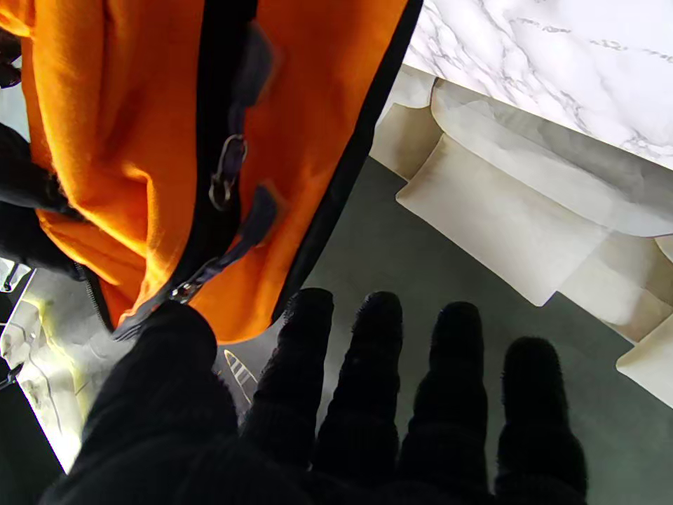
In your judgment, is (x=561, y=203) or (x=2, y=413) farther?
(x=2, y=413)

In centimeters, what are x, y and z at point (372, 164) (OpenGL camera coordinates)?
(6.9, 16.8, -74.4)

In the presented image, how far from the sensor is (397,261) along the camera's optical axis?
2.210 feet

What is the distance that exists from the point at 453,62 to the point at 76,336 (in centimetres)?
106.1

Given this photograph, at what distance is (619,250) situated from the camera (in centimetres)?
53.8

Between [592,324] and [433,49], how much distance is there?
436mm

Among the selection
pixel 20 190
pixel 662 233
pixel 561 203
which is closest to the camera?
pixel 20 190

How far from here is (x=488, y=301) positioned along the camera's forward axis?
61.1 centimetres

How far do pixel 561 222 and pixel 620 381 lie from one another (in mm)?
237

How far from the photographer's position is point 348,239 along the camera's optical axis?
2.331 feet

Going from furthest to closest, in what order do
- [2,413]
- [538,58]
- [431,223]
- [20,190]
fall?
1. [2,413]
2. [431,223]
3. [538,58]
4. [20,190]

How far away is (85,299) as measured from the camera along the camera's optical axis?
98.6 cm

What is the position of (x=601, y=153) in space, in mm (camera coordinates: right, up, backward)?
(385, 143, -556)

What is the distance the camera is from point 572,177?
0.571 meters

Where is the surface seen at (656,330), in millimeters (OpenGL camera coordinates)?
(428, -104, -500)

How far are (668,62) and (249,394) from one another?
28.51 inches

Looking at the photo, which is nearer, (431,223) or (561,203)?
(561,203)

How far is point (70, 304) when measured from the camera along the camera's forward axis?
101.0 centimetres

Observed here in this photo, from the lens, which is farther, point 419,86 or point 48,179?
point 419,86

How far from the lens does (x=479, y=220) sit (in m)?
0.638

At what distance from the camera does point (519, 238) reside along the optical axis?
1.985ft

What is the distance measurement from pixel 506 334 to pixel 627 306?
16.4 centimetres

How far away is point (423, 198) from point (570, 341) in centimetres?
32.4
